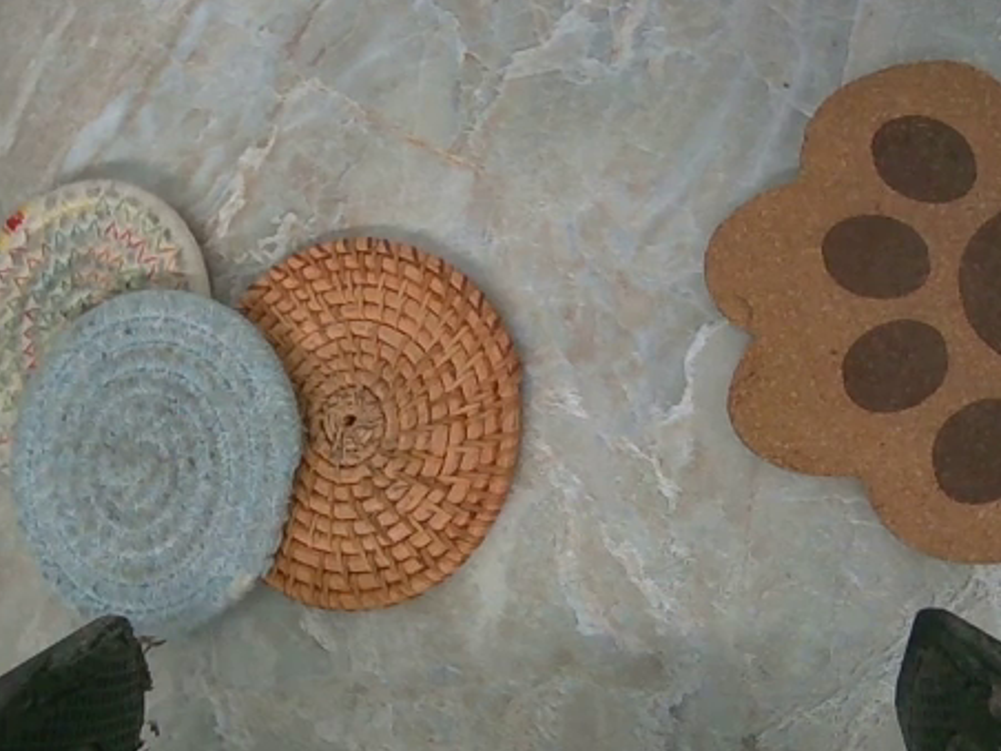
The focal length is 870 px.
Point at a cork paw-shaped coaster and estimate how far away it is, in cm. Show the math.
Location: (984, 309)
Endpoints: (955, 65), (955, 559)
Size in pixels = 559 - 65 = 494 px
Actual size ≈ 11.6 cm
Depth = focal length * actual size / size in pixels = 870 * 11.6 / 494 = 20.4 cm
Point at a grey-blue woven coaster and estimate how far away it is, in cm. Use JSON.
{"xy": [153, 457], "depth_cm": 26.1}
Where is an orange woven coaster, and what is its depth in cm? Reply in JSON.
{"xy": [382, 419], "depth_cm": 24.6}
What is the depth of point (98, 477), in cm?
26.8
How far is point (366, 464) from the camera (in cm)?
24.6
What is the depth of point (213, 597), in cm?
25.1
